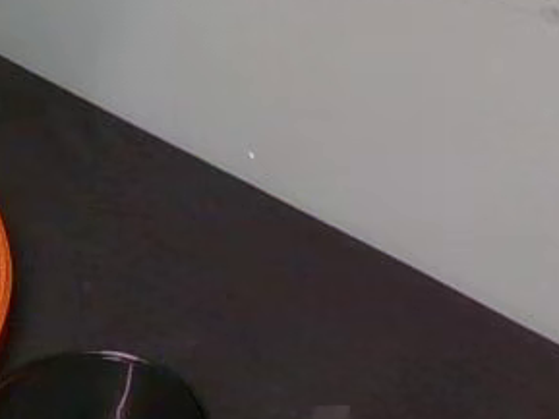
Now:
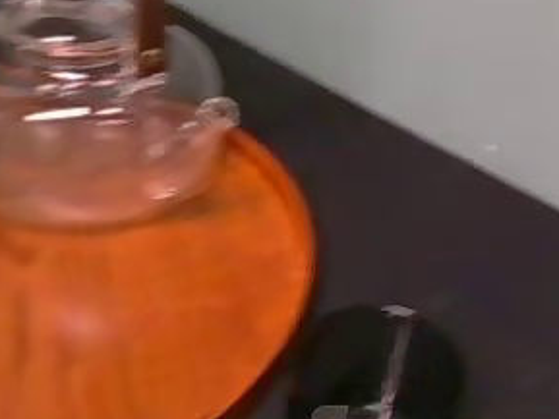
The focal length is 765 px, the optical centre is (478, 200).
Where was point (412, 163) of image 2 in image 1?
[152, 173]
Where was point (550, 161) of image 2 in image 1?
[317, 173]
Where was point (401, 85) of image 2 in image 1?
[139, 83]
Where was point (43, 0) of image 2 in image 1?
out of view
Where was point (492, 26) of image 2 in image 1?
[250, 17]
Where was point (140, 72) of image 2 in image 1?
out of view
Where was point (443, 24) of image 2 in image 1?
[192, 12]
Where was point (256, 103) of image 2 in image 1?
out of view
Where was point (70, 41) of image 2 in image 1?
out of view
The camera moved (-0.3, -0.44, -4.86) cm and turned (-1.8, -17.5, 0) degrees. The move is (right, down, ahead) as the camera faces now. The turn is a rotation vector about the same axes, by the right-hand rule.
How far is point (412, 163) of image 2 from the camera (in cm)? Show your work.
Match in image 1: (152, 173)
Lens distortion: small
Without the rotation = (152, 173) rotated by (1.8, 17.5, 0) degrees = (403, 152)
Shift in y = 152 - 163 = -11 px
Pixels from centre = 152 - 200 = -48 px
Depth = (focal length * move down - pixels from centre * move ahead) / shift = (765 * (-0.44) - (-48) * (-4.86)) / (-11) = (-336.6 - 233.28) / (-11) = -569.88 / (-11) = 51.8 cm
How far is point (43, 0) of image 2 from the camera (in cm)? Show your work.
Match in image 1: out of view, so can't triangulate
Depth by eye ~ 37.9 cm
